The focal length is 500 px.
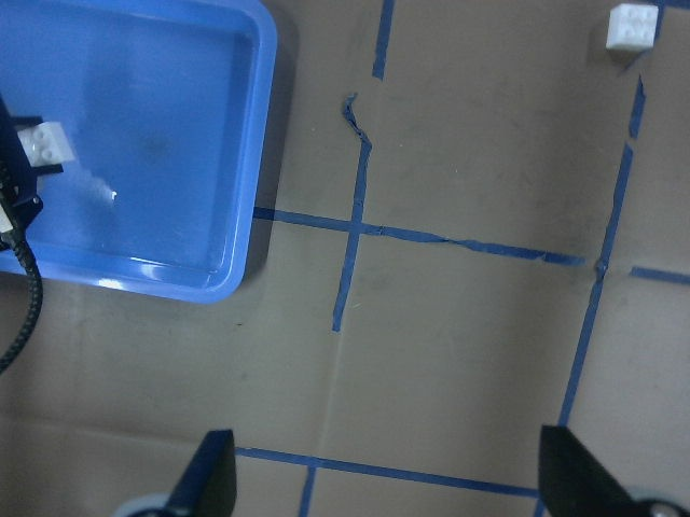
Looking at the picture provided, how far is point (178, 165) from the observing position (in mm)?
458

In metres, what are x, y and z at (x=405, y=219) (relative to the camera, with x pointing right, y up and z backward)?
(0.055, 0.037, -0.468)

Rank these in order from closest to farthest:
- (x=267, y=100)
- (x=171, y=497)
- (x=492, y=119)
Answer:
(x=171, y=497) → (x=267, y=100) → (x=492, y=119)

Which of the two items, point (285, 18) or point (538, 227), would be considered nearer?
point (285, 18)

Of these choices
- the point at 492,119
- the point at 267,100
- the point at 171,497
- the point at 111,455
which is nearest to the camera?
the point at 171,497

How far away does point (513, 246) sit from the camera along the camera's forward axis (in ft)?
1.55

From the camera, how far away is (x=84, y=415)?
1.632 feet

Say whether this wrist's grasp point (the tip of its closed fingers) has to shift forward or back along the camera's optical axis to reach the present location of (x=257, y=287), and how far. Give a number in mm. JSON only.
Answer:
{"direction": "forward", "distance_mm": 317}

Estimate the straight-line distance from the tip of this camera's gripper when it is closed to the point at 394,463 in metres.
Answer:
0.38

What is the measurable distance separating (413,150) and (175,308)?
0.885 feet

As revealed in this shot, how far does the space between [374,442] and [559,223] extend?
279 millimetres

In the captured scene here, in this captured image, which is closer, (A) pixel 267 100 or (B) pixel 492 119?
(A) pixel 267 100

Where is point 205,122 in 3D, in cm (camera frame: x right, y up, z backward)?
(-12.8, 12.3, -45.2)

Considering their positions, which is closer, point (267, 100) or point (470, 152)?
point (267, 100)

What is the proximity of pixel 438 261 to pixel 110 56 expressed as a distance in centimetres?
34.8

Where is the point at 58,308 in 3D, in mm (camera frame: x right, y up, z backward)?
(-276, -48, -479)

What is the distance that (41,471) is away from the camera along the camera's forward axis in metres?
0.51

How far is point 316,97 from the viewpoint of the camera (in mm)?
449

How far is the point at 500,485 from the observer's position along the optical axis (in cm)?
51.4

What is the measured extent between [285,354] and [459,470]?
21.4cm

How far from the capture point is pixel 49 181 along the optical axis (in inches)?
18.07

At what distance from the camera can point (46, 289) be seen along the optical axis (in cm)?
47.6

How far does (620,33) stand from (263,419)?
47.8 cm

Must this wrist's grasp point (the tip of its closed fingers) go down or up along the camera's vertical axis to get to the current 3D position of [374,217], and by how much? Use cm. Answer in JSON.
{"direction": "up", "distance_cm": 9.6}

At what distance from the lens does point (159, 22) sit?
437 millimetres

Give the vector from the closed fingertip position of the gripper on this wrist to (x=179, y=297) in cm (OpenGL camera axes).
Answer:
(-16.2, 2.3, -28.8)

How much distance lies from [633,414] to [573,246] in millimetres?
187
